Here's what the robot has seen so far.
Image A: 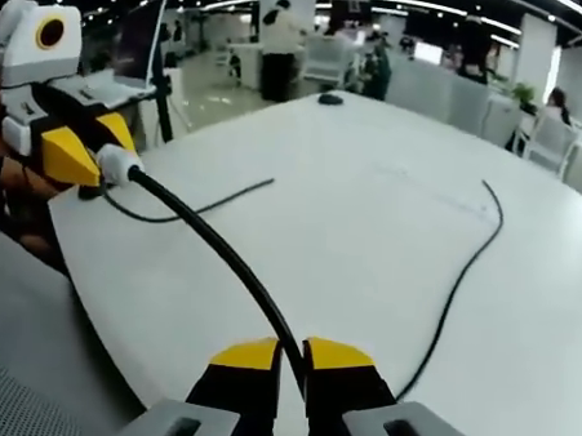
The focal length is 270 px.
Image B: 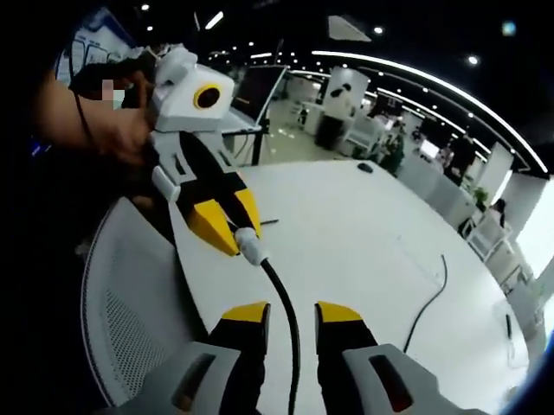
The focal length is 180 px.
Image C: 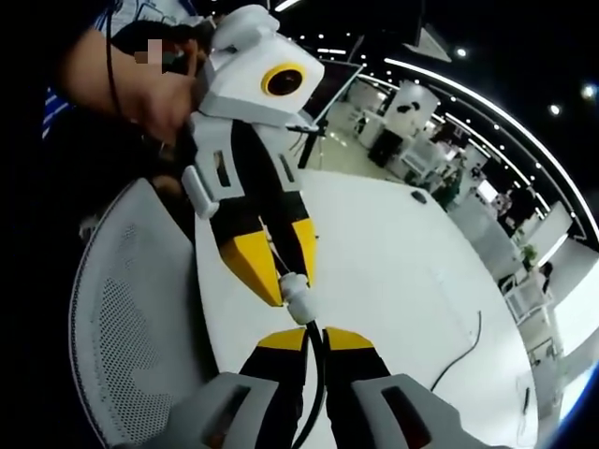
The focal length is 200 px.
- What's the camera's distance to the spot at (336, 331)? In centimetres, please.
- 9.5 centimetres
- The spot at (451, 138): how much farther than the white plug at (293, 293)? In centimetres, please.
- 227.6 centimetres
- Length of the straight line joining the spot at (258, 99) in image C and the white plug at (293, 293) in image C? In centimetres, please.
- 12.8 centimetres
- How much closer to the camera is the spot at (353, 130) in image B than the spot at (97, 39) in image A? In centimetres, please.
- 59.2 centimetres
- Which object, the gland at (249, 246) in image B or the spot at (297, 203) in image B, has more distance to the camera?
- the spot at (297, 203) in image B
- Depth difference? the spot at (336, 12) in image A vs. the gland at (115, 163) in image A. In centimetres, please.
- 256.9 centimetres
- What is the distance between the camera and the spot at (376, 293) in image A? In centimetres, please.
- 31.8 centimetres
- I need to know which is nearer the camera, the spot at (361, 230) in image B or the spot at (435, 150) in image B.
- the spot at (361, 230) in image B
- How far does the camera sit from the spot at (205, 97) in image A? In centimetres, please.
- 369.9 centimetres
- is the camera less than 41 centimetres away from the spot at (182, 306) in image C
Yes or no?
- yes
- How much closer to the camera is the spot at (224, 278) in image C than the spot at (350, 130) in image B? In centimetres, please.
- 241.1 centimetres
